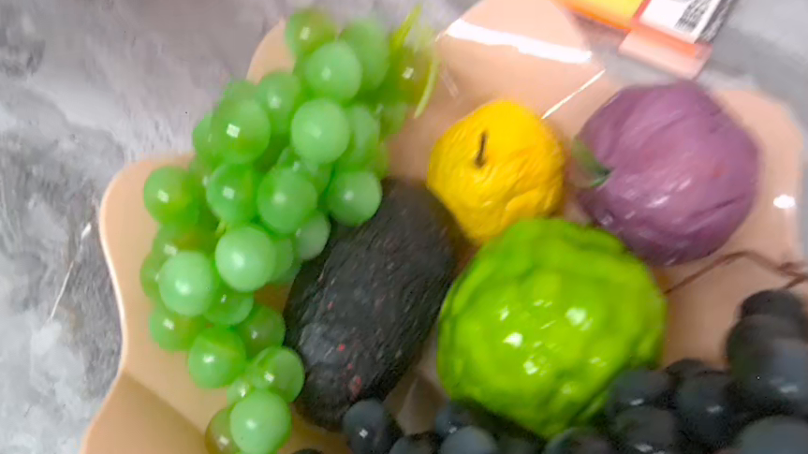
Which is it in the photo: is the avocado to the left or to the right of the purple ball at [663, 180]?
left

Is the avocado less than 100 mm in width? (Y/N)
Y

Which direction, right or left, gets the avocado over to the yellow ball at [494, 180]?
right

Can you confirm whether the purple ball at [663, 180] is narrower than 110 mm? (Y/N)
Y

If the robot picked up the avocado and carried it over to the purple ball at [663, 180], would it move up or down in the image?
up

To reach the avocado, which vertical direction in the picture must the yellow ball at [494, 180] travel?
down

